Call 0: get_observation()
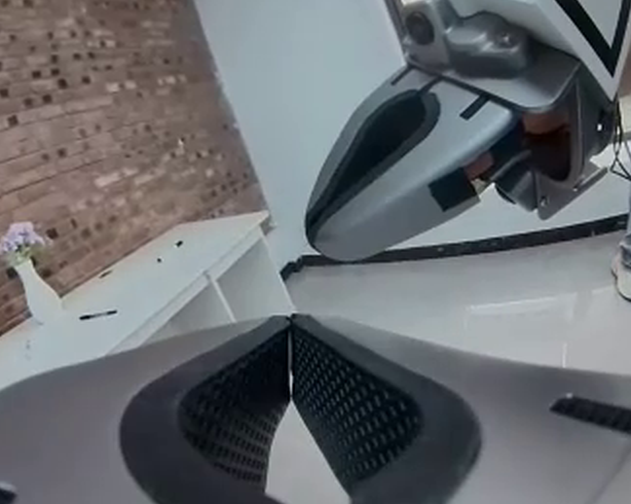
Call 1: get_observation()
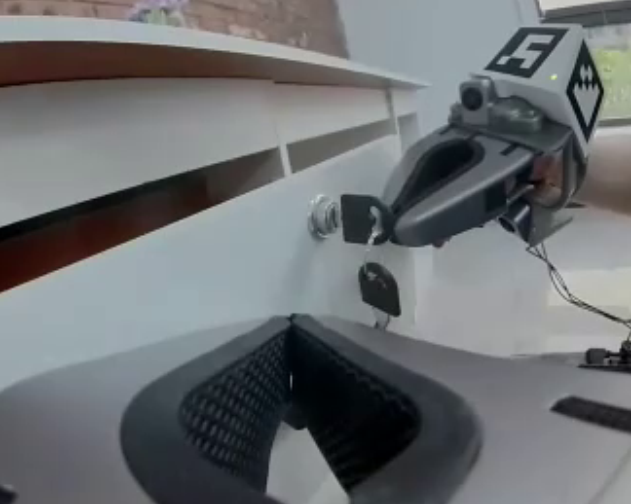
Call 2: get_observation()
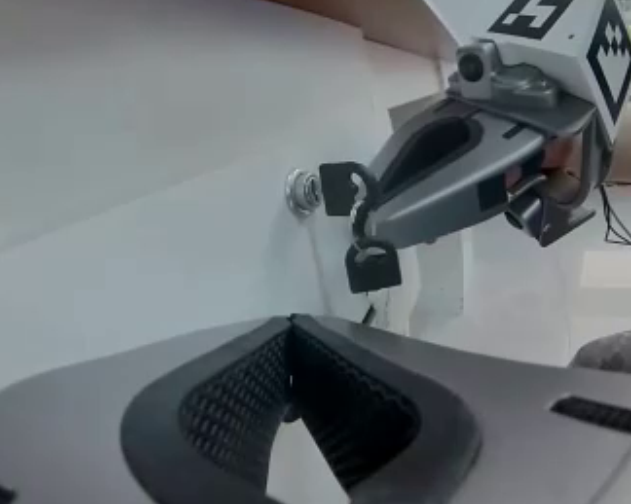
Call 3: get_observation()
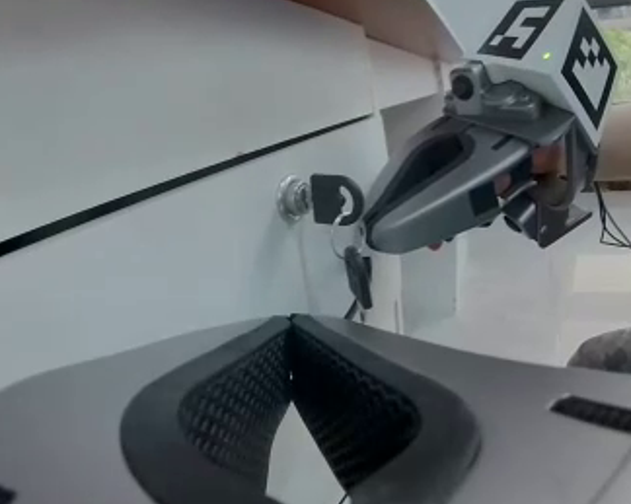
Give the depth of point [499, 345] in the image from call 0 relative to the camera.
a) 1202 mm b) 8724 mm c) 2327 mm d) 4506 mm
a)
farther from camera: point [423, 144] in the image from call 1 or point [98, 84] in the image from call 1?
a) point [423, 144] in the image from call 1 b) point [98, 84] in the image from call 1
a)
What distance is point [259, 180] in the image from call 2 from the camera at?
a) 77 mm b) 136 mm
b)
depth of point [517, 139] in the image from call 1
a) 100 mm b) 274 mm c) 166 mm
c)
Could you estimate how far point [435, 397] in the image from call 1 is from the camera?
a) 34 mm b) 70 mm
b)
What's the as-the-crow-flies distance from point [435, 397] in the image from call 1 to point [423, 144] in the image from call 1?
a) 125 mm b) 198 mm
b)
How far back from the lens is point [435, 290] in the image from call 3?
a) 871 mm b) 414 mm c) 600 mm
a)
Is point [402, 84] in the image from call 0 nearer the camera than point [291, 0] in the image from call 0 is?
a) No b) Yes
b)
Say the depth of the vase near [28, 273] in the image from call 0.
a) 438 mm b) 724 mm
b)
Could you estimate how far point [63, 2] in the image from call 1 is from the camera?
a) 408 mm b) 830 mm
a)
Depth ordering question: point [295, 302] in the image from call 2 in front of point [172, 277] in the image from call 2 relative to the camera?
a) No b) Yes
a)
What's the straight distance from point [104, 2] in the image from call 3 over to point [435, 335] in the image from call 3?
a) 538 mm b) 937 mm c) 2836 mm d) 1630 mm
b)
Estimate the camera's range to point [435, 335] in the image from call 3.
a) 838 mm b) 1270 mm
a)
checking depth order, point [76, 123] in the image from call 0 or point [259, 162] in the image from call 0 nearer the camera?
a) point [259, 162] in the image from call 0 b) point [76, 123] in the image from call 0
b)
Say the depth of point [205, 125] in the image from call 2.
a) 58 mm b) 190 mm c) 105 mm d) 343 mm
c)
